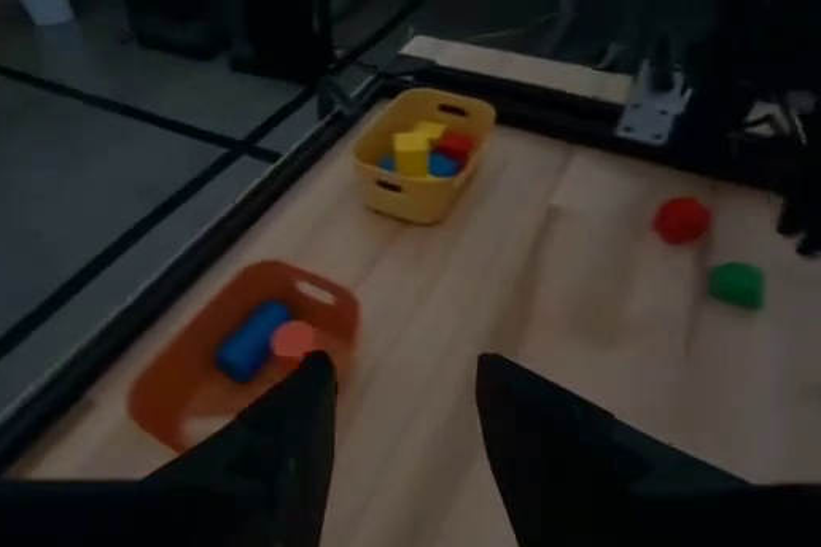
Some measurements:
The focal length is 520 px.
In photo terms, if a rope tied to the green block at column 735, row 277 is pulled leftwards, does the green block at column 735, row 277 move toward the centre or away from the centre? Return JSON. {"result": "toward the centre"}
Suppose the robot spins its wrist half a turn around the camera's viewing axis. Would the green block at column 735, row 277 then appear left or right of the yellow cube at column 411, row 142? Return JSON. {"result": "left"}
